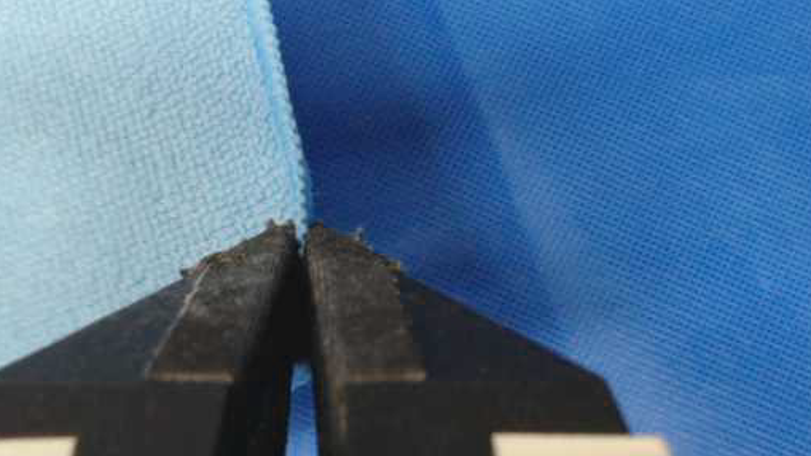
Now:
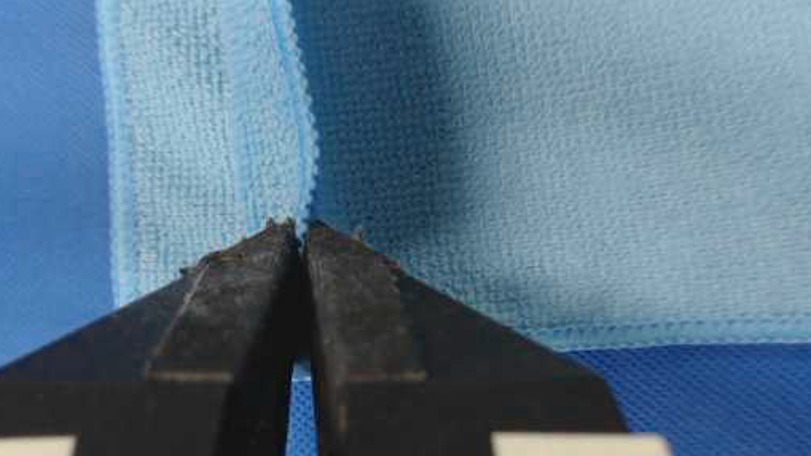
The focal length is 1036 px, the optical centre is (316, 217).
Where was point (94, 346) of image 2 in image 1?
on the gripper
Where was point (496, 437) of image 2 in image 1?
on the gripper
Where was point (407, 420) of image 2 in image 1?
on the gripper
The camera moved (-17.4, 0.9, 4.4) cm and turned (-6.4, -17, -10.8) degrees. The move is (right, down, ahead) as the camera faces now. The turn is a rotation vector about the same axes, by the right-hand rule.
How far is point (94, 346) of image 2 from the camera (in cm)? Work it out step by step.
In image 1: it moves with the camera, so can't triangulate
Depth ≈ 9.3 cm
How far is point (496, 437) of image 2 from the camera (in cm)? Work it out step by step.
In image 1: it moves with the camera, so can't triangulate
Depth ≈ 7.7 cm
